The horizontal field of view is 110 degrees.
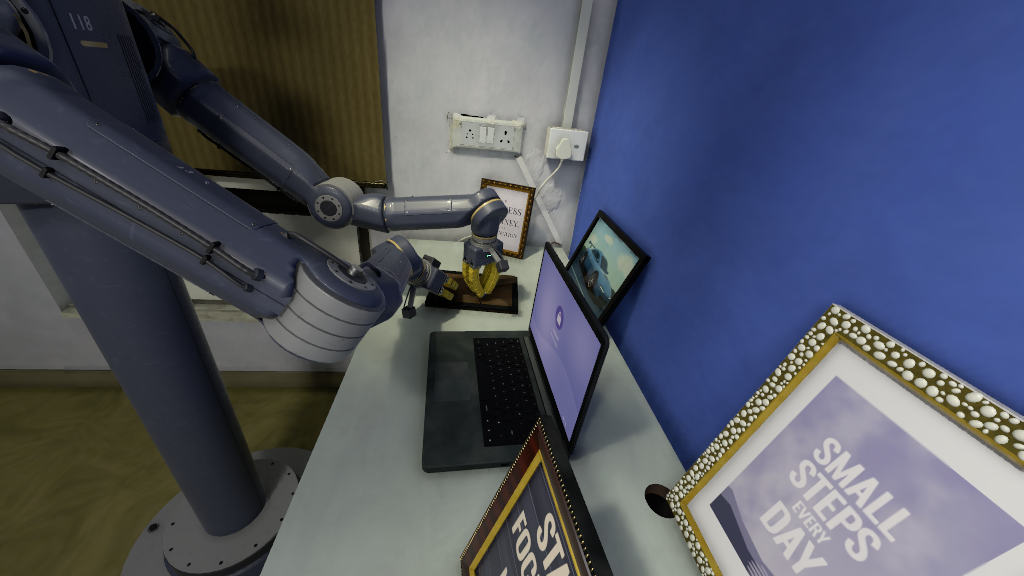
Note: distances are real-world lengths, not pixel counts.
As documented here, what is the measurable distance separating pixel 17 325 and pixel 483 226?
73.84 inches

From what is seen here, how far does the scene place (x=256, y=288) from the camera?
0.36 metres

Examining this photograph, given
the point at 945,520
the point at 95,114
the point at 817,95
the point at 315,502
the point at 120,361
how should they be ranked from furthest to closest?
1. the point at 120,361
2. the point at 315,502
3. the point at 817,95
4. the point at 95,114
5. the point at 945,520

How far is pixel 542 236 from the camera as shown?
4.538 ft

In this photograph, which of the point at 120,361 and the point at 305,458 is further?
the point at 305,458

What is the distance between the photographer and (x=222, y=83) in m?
1.00

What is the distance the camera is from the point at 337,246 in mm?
1395

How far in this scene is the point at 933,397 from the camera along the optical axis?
302 millimetres

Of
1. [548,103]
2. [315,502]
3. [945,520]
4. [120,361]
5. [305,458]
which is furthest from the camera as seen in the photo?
[305,458]

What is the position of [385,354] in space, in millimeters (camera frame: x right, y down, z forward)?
(-271, 142, 771)

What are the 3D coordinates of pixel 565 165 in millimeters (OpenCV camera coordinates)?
(187, -428, 1258)

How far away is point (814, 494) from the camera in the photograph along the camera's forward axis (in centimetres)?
37.5

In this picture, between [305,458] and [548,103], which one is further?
[305,458]

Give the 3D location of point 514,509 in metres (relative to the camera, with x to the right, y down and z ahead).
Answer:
(0.003, 0.230, 0.374)

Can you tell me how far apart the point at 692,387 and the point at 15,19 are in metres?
1.00

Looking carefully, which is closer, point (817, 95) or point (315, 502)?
point (817, 95)

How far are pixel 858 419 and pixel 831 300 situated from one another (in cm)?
12.8

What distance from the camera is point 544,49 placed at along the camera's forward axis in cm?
108.2

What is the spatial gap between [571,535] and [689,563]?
1.111ft

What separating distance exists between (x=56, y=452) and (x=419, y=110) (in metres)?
1.73

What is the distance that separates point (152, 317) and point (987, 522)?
3.590 ft

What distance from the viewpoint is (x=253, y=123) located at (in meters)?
0.74

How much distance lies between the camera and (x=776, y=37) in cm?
49.3
